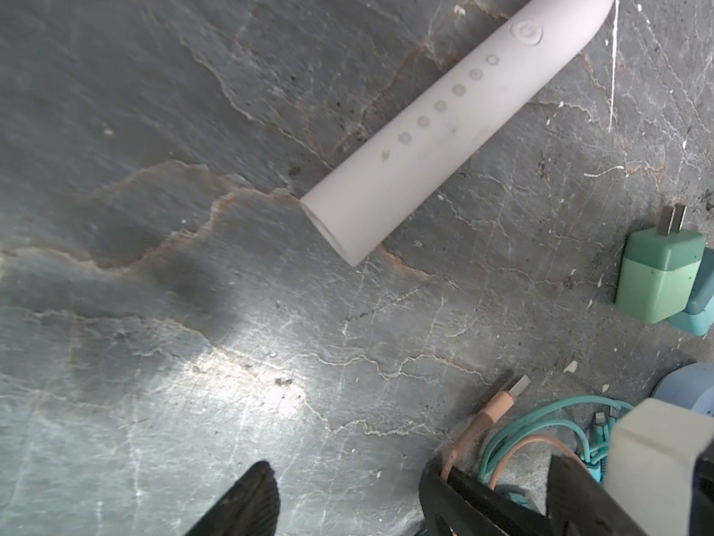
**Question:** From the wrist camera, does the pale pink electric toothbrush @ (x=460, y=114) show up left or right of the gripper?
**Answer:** right

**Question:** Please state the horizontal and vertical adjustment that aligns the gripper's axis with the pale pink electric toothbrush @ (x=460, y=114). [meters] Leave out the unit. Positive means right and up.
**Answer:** [0.014, 0.075]

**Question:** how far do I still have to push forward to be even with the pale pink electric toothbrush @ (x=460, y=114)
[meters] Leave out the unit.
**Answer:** 0.061

